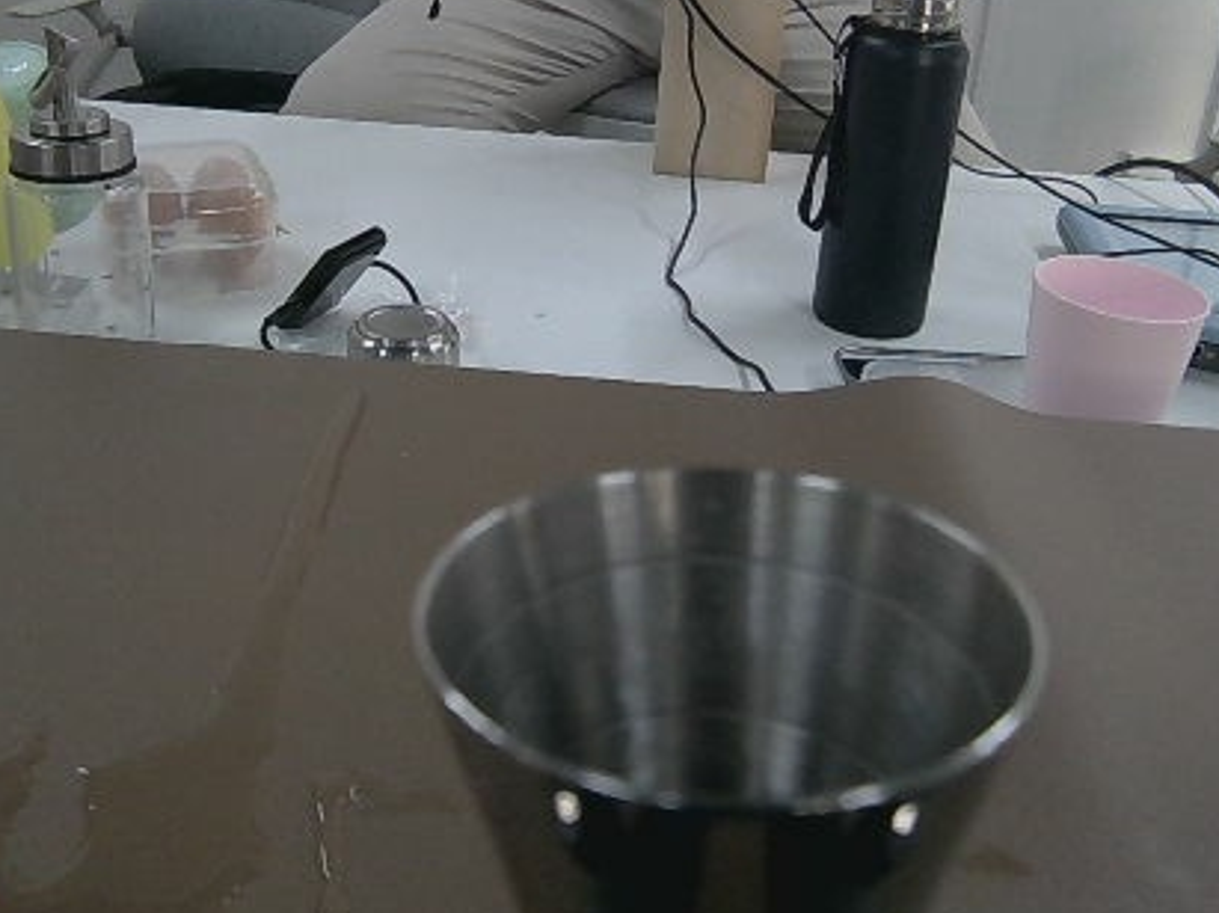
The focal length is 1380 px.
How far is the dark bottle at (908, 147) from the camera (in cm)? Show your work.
Physical size ≈ 7.1 cm
Endpoints: (832, 134), (951, 155)
Apparent size = √((951 − 832)² + (155 − 134)²) = 121 px
Depth = focal length × physical size ÷ apparent size = 1380 × 7.1 ÷ 121 = 81.0 cm
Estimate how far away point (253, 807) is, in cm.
32.5
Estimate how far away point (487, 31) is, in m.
1.36
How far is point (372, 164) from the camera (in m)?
1.11
